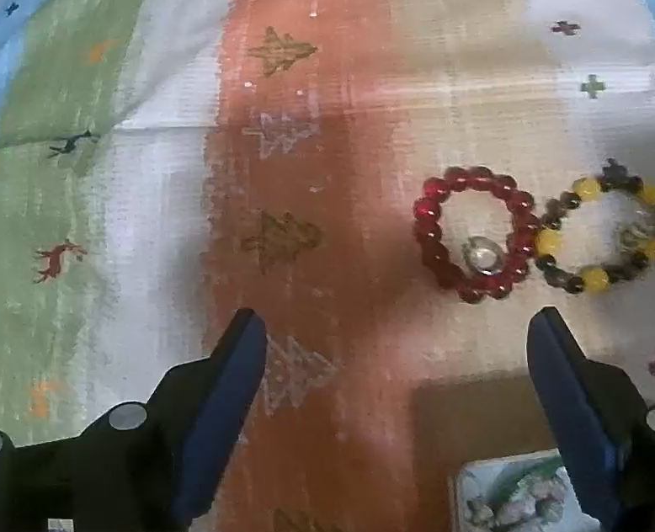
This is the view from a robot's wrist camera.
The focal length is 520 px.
Find the striped cloth. Give the pixel, then the depth in cm. Answer: (354,74), 29.2 cm
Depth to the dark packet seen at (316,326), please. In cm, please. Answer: Not in the image.
